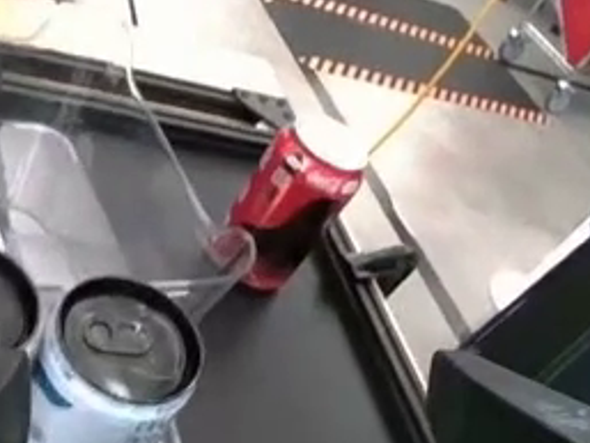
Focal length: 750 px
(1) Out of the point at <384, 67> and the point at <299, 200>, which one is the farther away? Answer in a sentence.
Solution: Ranking the point at <384, 67> and the point at <299, 200> by depth, the farther comes out as the point at <384, 67>.
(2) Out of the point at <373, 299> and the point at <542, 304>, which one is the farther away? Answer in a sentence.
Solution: Ranking the point at <373, 299> and the point at <542, 304> by depth, the farther comes out as the point at <542, 304>.
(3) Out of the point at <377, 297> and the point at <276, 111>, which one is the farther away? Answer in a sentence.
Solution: Ranking the point at <377, 297> and the point at <276, 111> by depth, the farther comes out as the point at <276, 111>.
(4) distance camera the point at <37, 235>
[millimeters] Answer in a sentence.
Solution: The estimated depth of the point at <37, 235> from the camera is 481 millimetres.
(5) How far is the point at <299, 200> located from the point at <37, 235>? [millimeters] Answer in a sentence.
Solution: A straight line from the point at <299, 200> to the point at <37, 235> would be 177 millimetres long.
